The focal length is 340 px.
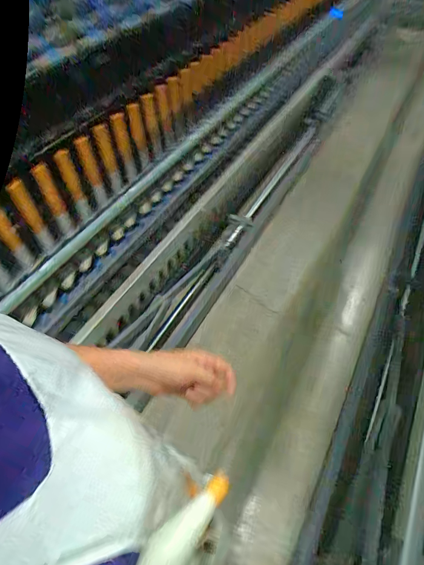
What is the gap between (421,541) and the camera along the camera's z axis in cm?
72.9

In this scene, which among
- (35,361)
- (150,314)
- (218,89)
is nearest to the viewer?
(35,361)

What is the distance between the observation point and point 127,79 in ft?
3.051

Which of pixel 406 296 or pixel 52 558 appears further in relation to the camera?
pixel 406 296

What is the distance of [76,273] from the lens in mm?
962

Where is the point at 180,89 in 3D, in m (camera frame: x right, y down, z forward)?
(-0.099, -0.600, 1.054)

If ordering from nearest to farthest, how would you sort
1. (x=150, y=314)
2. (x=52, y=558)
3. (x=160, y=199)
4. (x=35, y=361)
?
(x=52, y=558)
(x=35, y=361)
(x=160, y=199)
(x=150, y=314)

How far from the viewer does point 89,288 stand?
100.0 centimetres

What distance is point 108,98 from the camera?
2.790 feet

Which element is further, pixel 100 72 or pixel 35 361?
pixel 100 72

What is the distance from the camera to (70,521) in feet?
0.635

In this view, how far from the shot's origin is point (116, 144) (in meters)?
0.929

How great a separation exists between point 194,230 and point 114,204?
0.651 meters

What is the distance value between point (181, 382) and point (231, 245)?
1.336 metres

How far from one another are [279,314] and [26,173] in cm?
128.0

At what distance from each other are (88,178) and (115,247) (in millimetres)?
209

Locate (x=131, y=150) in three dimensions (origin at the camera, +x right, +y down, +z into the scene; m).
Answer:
(-0.227, -0.373, 0.959)

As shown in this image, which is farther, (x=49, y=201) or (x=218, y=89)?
(x=218, y=89)

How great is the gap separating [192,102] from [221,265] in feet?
2.529

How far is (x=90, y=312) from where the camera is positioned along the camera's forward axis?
102.2cm

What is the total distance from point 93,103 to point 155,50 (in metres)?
0.220

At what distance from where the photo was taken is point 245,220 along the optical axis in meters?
1.748

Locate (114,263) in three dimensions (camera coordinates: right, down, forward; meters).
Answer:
(-0.297, -0.058, 1.036)
